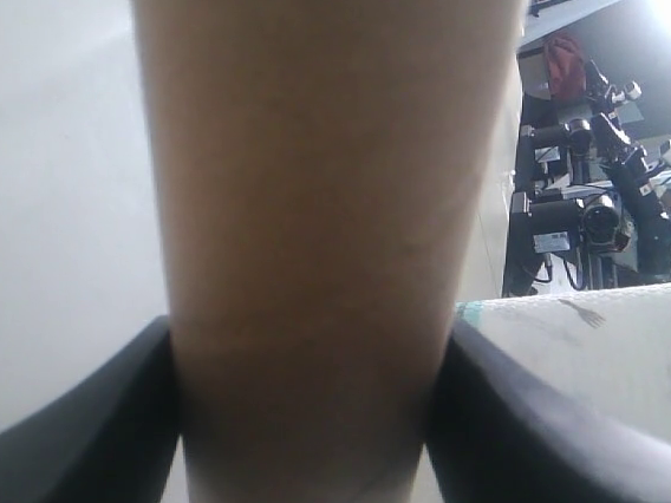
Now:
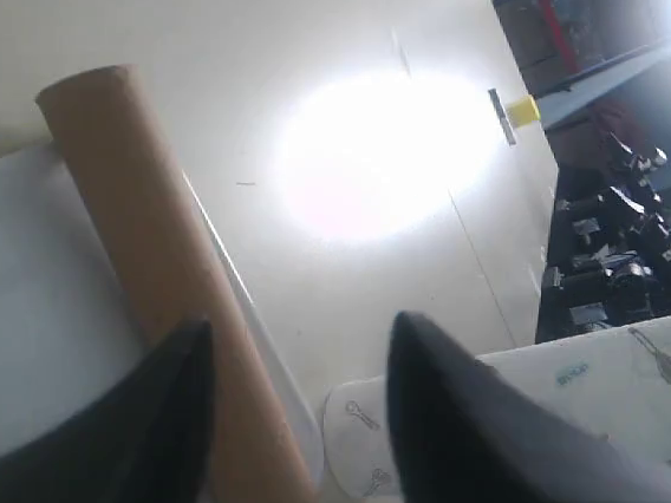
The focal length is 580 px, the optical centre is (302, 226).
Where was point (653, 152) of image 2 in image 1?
[628, 85]
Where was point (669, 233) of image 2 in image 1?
[649, 167]
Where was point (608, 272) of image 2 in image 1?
[580, 202]
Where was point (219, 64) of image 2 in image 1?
out of view
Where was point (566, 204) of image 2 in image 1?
[531, 131]
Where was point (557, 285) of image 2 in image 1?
[526, 211]
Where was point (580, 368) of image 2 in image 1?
out of view
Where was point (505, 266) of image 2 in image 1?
[488, 185]
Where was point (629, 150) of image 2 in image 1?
[605, 80]
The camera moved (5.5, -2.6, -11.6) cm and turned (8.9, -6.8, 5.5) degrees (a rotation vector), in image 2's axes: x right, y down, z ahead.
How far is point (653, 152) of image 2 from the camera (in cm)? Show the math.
Same point in image 1: (628, 85)
Lens distortion: small
Corrected for the turn = (628, 85) rotated by (-8.9, 6.8, -5.5) degrees = (702, 136)
Disparity in x = 702 − 653 = 49 px
Pixels from centre = 702 − 302 = 400 px
Depth = (focal length × move right − pixels from centre × move ahead) ÷ disparity = (580 × 5.5 − 400 × (-11.6)) ÷ 49 = (3190 − (-4640)) ÷ 49 = 7830 ÷ 49 = 159.8 cm
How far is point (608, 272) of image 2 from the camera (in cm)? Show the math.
Same point in image 1: (580, 202)
Lens distortion: small
Corrected for the turn = (580, 202) rotated by (-8.9, 6.8, -5.5) degrees = (671, 262)
Disparity in x = 671 − 608 = 63 px
Pixels from centre = 671 − 302 = 369 px
Depth = (focal length × move right − pixels from centre × move ahead) ÷ disparity = (580 × 5.5 − 369 × (-11.6)) ÷ 63 = (3190 − (-4280.4)) ÷ 63 = 7470.4 ÷ 63 = 118.6 cm
